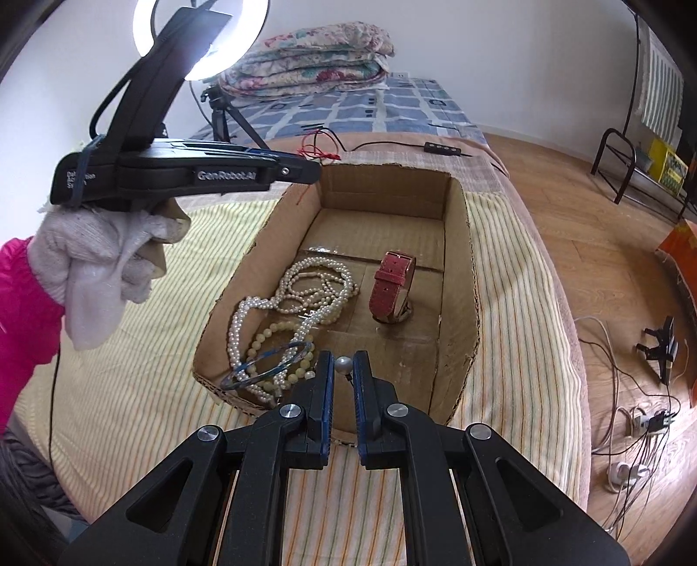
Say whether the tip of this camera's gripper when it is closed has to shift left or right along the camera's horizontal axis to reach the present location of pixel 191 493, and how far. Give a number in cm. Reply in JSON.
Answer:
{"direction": "left", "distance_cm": 3.5}

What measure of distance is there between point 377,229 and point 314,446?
10.09 inches

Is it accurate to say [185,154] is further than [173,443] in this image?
No

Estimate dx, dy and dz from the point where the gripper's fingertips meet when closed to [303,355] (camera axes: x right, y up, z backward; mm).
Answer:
(-32, -15, -74)

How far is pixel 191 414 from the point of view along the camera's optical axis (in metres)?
0.191

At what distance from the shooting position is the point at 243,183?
0.124 metres

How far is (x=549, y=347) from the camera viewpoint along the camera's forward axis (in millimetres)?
188

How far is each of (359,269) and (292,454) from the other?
0.211 metres

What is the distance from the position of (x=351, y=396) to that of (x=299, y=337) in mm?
62

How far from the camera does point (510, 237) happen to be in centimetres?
26.9

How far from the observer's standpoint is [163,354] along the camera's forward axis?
0.229 metres

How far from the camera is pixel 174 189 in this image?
0.312ft

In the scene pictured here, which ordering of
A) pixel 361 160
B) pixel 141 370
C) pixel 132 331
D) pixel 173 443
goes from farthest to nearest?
pixel 361 160
pixel 132 331
pixel 141 370
pixel 173 443

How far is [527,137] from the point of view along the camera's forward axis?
3.946 ft

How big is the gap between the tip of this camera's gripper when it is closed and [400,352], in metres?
0.088

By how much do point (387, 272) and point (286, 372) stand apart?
10.6cm

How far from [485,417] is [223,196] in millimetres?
471

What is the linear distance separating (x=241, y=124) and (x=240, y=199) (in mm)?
160

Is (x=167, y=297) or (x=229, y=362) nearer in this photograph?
(x=229, y=362)

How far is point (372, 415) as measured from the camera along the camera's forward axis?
0.076 metres

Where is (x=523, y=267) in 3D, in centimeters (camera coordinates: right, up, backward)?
(19.3, 2.4, -23.9)

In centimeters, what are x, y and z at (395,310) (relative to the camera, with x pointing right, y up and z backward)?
(3.8, -1.5, -19.3)

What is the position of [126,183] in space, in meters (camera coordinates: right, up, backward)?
(-0.092, 0.046, -0.080)

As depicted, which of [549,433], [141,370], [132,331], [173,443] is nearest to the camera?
[549,433]

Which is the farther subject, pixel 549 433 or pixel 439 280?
pixel 439 280

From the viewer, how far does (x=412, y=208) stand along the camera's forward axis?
0.961ft

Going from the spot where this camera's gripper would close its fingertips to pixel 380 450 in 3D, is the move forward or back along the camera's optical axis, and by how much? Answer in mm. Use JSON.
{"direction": "back", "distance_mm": 64}
